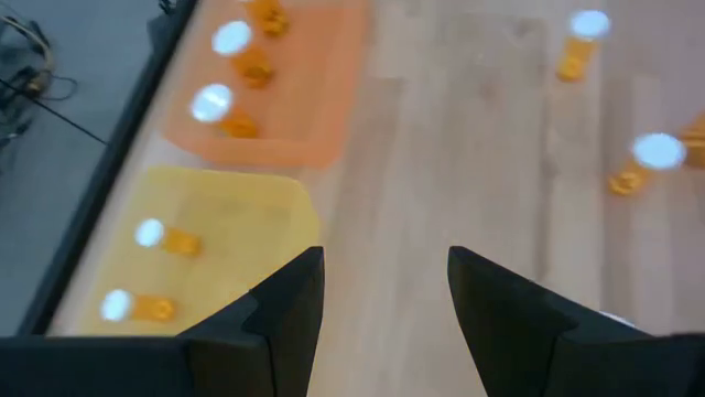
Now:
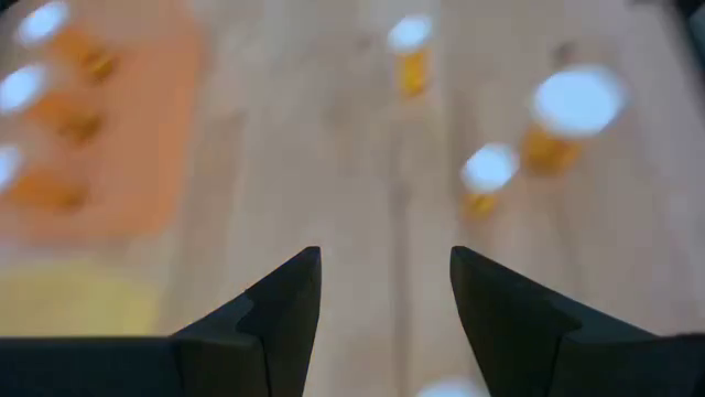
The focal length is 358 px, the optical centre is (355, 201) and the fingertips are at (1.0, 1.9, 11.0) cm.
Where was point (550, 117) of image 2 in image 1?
out of view
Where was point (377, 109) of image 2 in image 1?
[533, 91]
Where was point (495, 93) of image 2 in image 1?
[658, 88]
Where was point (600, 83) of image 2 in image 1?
out of view
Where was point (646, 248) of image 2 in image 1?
out of view
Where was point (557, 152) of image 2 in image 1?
out of view
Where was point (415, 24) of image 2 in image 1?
[597, 18]
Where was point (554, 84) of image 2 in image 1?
out of view
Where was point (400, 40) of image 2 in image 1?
[580, 31]
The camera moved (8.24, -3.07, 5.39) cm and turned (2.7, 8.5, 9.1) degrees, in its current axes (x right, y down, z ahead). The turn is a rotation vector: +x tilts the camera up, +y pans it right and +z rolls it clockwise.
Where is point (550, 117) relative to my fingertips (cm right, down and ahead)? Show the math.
Match in image 1: out of view, so can't triangulate
Depth by eye ≈ 21.1 cm
Right of the camera = (x − centre x) × depth ÷ focal length = (550 − 355) × 21.1 ÷ 358 = 11.5 cm
Down from the camera = (y − centre y) × depth ÷ focal length = (117 − 201) × 21.1 ÷ 358 = -5.0 cm
Offset = (right, down, depth) − fingertips = (11.5, -5.0, 21.1) − (1.0, 1.9, 11.0) = (10.5, -6.9, 10.1) cm
Between the fingers? no
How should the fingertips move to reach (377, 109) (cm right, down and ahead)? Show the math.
Match in image 1: (533, 91)
Lens distortion: small
Corrected for the turn = (533, 91) rotated by (-2.7, -8.5, -9.1) degrees = (453, 94)
Disparity in x = 453 − 377 = 76 px
Pixels from centre = 453 − 355 = 98 px
Depth = (focal length × move right − pixels from centre × move ahead) ÷ disparity = (358 × 8.24 − 98 × 5.39) ÷ 76 = (2949.92 − 528.22) ÷ 76 = 2421.7 ÷ 76 = 31.9 cm
Right of the camera = (x − centre x) × depth ÷ focal length = (377 − 355) × 31.9 ÷ 358 = 2.0 cm
Down from the camera = (y − centre y) × depth ÷ focal length = (109 − 201) × 31.9 ÷ 358 = -8.2 cm
Offset = (right, down, depth) − fingertips = (2.0, -8.2, 31.9) − (1.0, 1.9, 11.0) = (1.0, -10.1, 20.9) cm
Between the fingers? no
